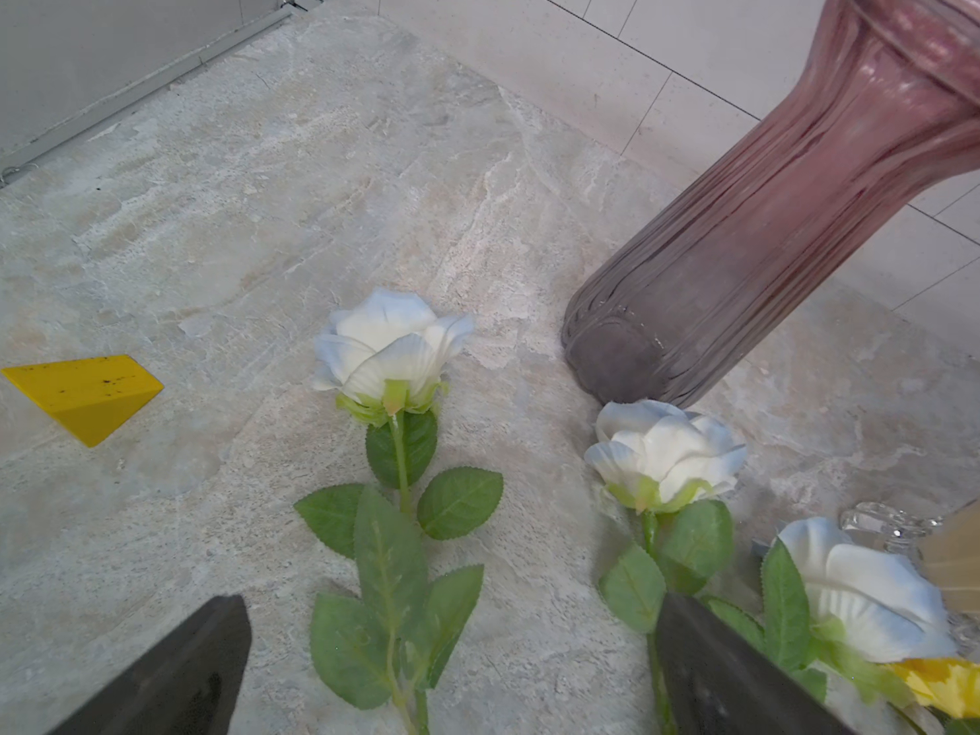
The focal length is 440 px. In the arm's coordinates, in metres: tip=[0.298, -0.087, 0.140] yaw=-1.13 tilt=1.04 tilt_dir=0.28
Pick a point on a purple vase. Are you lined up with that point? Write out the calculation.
Purple vase: at (941, 84)
Where the gripper would land if lowered straight down: (383, 624)
Error right in the picture: about 0.141 m
Error up in the picture: about 0.136 m
Picture right, in the arm's axes = (cos(yaw), sin(yaw)) = (cos(-1.13), sin(-1.13)) = (0.427, -0.904)
Picture up, in the arm's axes = (-sin(yaw), cos(yaw)) = (0.904, 0.427)
Move = error right * picture right + error up * picture up = 0.141 * (0.427, -0.904) + 0.136 * (0.904, 0.427) = (0.183, -0.069) m
Goal = tip + move = (0.298, -0.087) + (0.183, -0.069) = (0.481, -0.156) m
Distance to move = sqrt(0.183^2 + (-0.069)^2) = 0.196 m
Lined up (within 0.02 m)? 0.196 >= 0.02, so no
